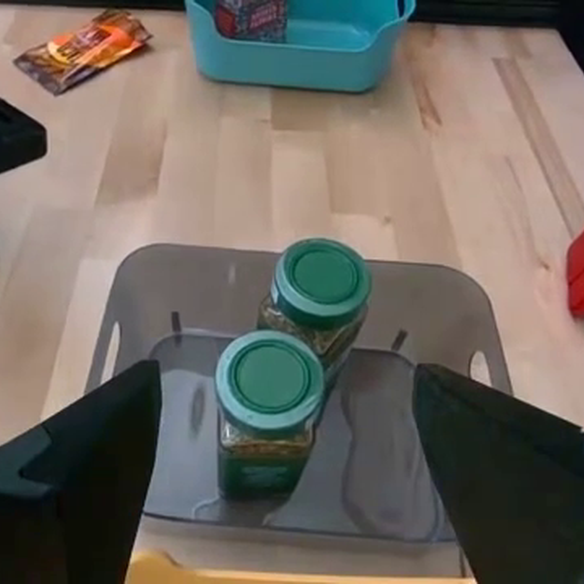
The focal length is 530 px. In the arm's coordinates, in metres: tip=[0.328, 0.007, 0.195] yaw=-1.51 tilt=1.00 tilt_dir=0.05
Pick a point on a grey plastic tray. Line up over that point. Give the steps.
Grey plastic tray: pixel (386, 446)
Where the gripper would land: (243, 572)
Offset right in the image ≈ 0.086 m
Offset up in the image ≈ 0.066 m
Image right, in the arm's axes = (cos(yaw), sin(yaw)) = (cos(-1.51), sin(-1.51)) = (0.061, -0.998)
Image up, in the arm's axes = (-sin(yaw), cos(yaw)) = (0.998, 0.061)
Move = offset right · image right + offset up · image up = 0.086 · (0.061, -0.998) + 0.066 · (0.998, 0.061) = (0.071, -0.082) m
Goal = tip + move = (0.328, 0.007) + (0.071, -0.082) = (0.399, -0.075) m
Distance to move = √(0.071² + (-0.082)²) = 0.108 m
Lined up before the move (within 0.02 m)? 0.108 ≥ 0.02, so no
